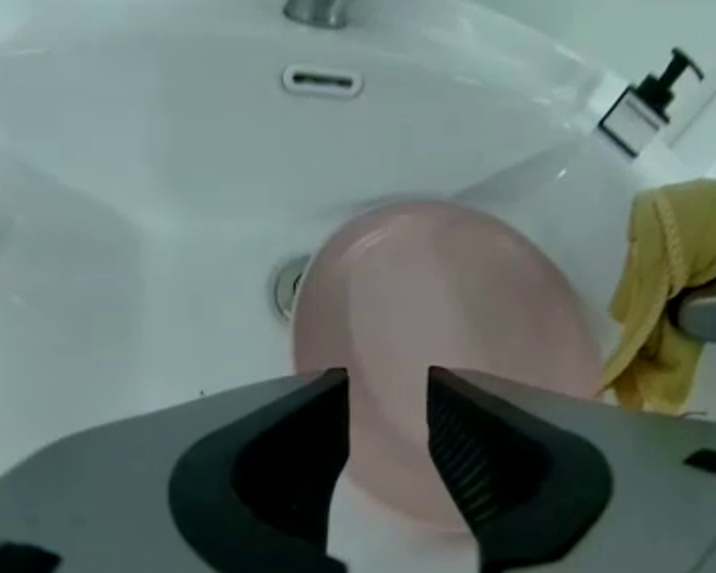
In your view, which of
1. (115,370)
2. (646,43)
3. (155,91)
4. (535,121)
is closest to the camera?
(155,91)

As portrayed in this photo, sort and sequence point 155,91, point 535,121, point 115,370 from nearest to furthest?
point 155,91
point 115,370
point 535,121

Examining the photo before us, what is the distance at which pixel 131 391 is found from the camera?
179 millimetres

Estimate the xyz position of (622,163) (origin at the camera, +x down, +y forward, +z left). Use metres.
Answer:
(-0.124, 0.250, -0.298)

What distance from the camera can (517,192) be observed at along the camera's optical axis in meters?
0.30

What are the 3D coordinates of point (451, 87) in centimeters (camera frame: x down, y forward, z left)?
(-15.2, 19.4, -7.2)

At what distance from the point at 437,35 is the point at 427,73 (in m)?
0.09

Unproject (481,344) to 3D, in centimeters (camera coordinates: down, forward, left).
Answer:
(5.2, 24.7, -10.2)

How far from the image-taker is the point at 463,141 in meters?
0.24

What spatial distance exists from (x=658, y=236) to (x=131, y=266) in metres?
0.31

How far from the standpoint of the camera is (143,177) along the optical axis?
0.19 m

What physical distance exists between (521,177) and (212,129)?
30.4 centimetres

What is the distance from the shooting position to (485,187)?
0.29 meters

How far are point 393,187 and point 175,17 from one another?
0.22m

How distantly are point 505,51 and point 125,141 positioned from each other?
371 mm

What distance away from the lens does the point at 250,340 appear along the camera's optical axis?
0.712ft

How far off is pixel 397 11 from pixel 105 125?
250 millimetres

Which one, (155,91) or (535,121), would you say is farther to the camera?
(535,121)

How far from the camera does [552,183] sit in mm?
292

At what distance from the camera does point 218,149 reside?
193 millimetres

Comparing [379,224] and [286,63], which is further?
[379,224]

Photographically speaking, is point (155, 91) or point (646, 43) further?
point (646, 43)

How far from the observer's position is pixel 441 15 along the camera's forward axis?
0.670 feet
